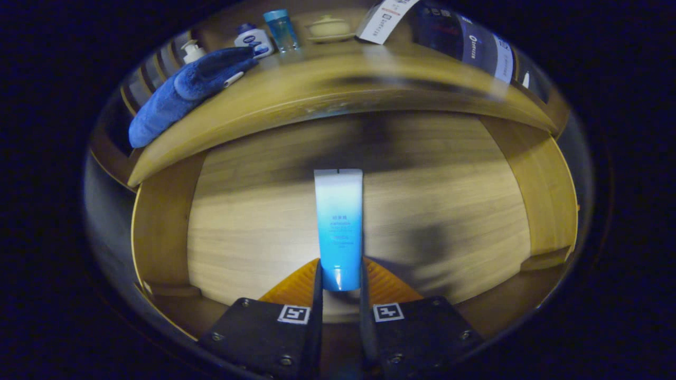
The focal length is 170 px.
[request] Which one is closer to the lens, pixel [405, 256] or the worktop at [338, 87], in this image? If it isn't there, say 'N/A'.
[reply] worktop at [338, 87]
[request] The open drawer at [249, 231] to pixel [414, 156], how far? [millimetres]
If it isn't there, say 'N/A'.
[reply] 212
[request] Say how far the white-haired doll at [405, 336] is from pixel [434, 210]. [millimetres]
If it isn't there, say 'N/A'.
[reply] N/A
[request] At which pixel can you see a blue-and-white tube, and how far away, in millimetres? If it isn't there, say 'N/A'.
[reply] [339, 226], 143 millimeters
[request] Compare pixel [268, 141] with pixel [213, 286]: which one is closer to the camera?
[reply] pixel [213, 286]
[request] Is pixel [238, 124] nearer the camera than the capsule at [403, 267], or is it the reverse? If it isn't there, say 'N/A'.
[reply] N/A
